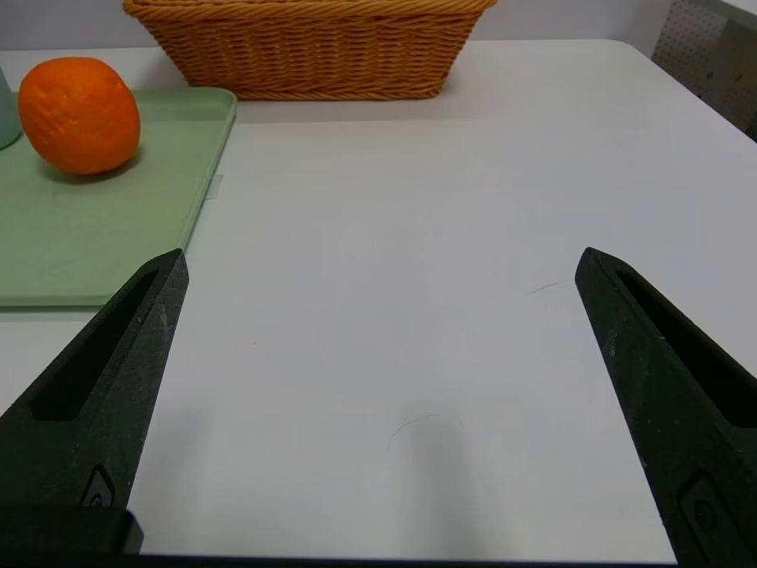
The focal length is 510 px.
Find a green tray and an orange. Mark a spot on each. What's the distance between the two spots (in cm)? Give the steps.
Green tray: at (57, 233), depth: about 31.1 cm
Orange: at (77, 109), depth: about 31.6 cm
Gap in the image plane: about 7.9 cm
Depth gap = 31.6 - 31.1 = 0.5 cm
Distance = sqrt(gap in the image plane^2 + depth gap^2) = sqrt(7.9^2 + 0.5^2) = 7.9 cm
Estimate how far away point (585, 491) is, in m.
0.19
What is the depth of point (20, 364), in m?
0.24
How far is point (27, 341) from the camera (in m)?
0.25
